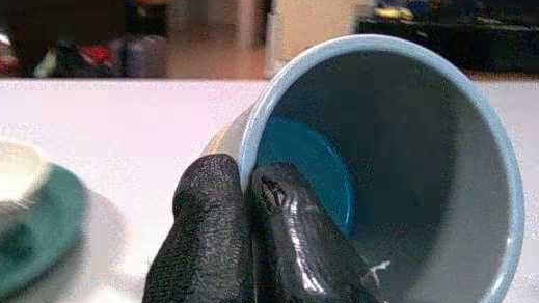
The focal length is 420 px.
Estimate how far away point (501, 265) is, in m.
0.10
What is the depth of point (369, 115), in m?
0.14
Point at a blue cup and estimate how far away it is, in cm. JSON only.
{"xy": [394, 202], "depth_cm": 14.4}
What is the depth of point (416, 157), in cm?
13.4
